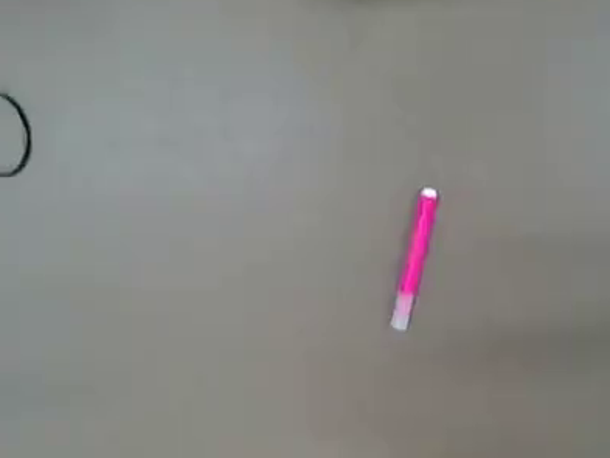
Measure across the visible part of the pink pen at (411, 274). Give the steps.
Real size ≈ 13.4 cm
Edge pixels: (400, 329), (431, 188)
Size in pixels = √((431 − 400)² + (329 − 188)²) = 144 px
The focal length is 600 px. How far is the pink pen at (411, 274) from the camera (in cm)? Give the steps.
Depth = focal length × real size / size in pixels = 600 × 13.4 / 144 = 55.8 cm
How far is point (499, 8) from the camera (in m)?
0.52
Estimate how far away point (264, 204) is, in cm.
56.0
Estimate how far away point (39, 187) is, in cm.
56.3
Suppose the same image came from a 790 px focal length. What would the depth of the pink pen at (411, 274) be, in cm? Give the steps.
Depth = focal length × real size / size in pixels = 790 × 13.4 / 144 = 73.5 cm
